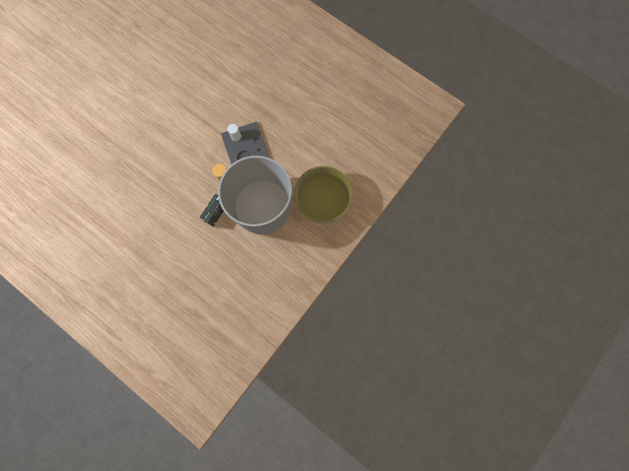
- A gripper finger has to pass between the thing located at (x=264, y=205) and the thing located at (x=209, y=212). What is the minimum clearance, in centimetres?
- 1.1 centimetres
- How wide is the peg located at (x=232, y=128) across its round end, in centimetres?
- 2.3 centimetres
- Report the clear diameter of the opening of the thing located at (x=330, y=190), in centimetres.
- 11.7 centimetres
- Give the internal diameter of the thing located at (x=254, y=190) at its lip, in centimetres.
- 13.7 centimetres
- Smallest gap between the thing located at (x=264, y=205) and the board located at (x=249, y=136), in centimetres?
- 3.5 centimetres
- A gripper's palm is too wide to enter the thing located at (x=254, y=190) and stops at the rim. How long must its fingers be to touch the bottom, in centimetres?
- 11.9 centimetres
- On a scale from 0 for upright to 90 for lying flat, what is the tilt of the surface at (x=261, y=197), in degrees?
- 90°
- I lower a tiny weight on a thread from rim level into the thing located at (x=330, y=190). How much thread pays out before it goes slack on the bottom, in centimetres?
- 4.5 centimetres
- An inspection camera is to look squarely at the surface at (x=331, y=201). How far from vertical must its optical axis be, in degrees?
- 0°
